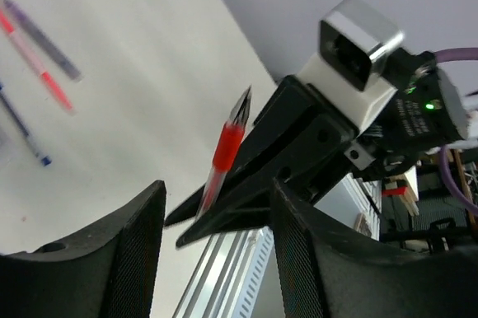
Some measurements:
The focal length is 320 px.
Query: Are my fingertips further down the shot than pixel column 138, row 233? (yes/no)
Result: No.
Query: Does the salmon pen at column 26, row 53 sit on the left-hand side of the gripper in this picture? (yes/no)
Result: Yes.
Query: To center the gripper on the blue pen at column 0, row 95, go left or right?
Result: Left.
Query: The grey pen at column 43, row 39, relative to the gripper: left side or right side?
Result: Left.
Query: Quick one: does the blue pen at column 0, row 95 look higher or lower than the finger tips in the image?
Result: Higher.
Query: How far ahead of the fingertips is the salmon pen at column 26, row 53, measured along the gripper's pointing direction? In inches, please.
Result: Roughly 8.3 in.
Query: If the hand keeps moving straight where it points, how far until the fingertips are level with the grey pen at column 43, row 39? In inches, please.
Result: Roughly 9.1 in.
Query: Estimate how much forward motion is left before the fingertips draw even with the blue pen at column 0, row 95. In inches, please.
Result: Roughly 6.0 in.
